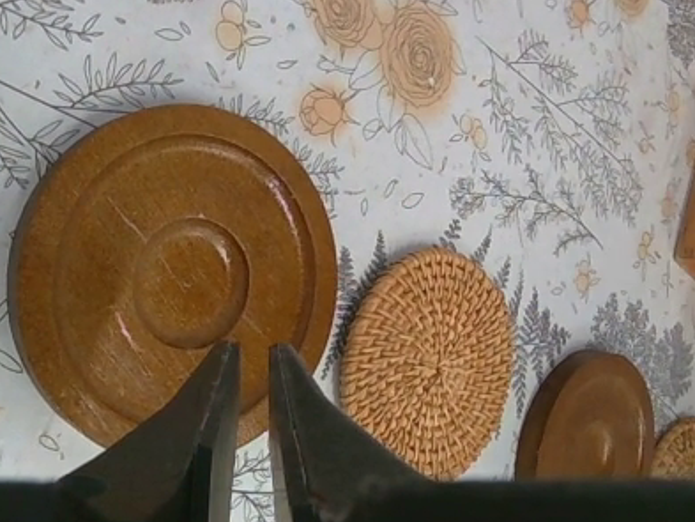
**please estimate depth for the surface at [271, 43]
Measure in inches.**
Maybe 9.2 in.

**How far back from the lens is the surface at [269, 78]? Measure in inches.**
Estimated at 9.2 in.

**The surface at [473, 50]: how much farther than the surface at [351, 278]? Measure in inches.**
Around 1.6 in, I think.

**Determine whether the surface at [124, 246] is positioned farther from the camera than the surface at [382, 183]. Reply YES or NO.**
NO.

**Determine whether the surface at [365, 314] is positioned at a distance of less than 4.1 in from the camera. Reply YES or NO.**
NO.

